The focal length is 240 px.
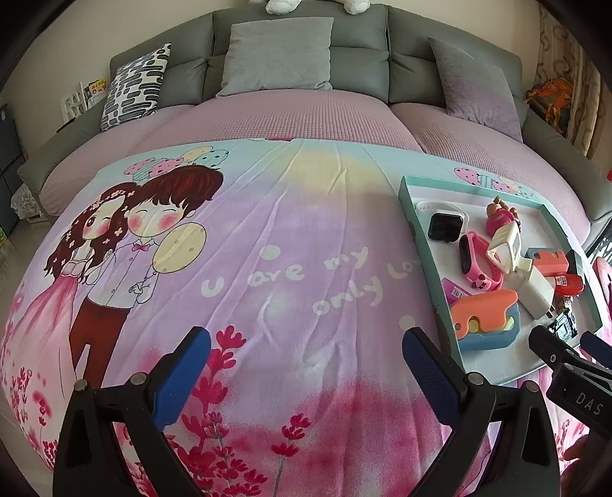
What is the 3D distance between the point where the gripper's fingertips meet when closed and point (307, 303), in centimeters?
5.2

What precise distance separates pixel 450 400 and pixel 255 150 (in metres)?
0.373

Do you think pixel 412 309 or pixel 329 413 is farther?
pixel 412 309

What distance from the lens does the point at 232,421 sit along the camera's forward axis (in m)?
0.123

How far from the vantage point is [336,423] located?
0.124m

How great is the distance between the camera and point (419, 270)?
197mm

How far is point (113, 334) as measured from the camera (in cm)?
15.4

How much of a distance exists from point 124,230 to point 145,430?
0.284 metres

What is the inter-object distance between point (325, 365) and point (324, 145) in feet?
1.057

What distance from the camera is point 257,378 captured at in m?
0.144

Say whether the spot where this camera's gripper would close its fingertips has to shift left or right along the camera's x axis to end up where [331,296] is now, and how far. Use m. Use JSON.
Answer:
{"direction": "right", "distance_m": 0.021}

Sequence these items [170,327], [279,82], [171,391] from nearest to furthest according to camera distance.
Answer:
[171,391] → [170,327] → [279,82]

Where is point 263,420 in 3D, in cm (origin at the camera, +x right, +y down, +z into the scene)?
(-2.7, 10.1, 12.5)

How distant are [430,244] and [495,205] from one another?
0.364ft

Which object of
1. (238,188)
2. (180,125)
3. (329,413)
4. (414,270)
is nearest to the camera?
(329,413)

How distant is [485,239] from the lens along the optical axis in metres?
0.216

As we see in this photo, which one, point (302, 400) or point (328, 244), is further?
point (328, 244)

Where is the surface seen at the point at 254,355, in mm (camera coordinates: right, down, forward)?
(-36, 65, 154)

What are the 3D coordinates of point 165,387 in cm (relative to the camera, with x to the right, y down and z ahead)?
(-4.9, 4.3, 6.3)

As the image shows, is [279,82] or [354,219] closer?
[354,219]

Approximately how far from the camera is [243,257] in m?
0.209

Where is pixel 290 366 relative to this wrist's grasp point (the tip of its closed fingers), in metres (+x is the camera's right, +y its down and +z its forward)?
(-0.010, 0.036, 0.020)

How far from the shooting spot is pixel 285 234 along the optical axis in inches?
8.89

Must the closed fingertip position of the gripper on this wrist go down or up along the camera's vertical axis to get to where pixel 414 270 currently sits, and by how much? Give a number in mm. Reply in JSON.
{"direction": "up", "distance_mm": 28}

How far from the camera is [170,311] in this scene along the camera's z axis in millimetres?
174

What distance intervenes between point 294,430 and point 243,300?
107 mm

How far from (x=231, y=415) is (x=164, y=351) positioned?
74mm
